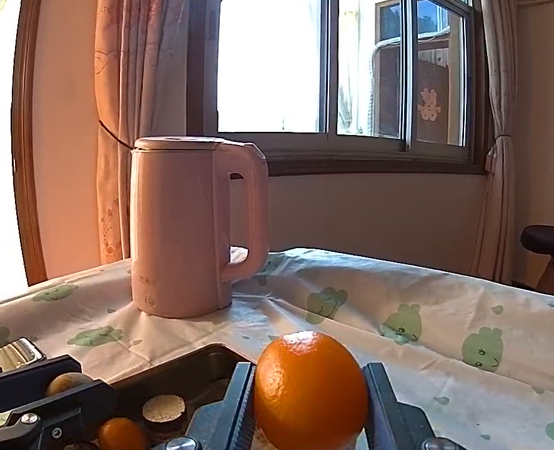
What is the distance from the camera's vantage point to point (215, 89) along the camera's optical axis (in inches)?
49.09

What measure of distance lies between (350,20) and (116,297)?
5.184 feet

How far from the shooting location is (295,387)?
3.75 inches

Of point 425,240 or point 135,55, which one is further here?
point 425,240

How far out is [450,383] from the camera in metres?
0.30

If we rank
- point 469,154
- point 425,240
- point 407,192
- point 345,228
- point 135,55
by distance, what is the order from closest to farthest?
point 135,55
point 345,228
point 407,192
point 425,240
point 469,154

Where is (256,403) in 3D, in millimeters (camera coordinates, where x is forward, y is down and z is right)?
(101, 50, -6)

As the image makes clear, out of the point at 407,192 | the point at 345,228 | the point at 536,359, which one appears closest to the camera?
the point at 536,359

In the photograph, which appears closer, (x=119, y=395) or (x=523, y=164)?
(x=119, y=395)

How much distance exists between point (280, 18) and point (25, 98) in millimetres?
972

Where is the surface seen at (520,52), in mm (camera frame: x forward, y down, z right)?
(2016, -1230, 1587)

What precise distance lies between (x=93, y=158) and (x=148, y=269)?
2.320 ft

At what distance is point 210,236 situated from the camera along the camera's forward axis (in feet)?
1.49

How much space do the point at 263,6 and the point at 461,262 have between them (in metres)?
1.77

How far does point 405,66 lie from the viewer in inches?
68.17

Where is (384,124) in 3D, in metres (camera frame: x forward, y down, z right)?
(1.781, -0.499, 0.513)

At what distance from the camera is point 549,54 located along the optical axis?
1843mm

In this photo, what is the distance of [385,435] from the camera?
78 mm

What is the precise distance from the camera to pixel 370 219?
5.414ft

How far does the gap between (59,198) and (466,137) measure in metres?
2.10

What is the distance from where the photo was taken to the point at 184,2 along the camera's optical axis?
0.97m

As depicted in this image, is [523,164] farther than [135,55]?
Yes

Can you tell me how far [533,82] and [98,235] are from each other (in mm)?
2566
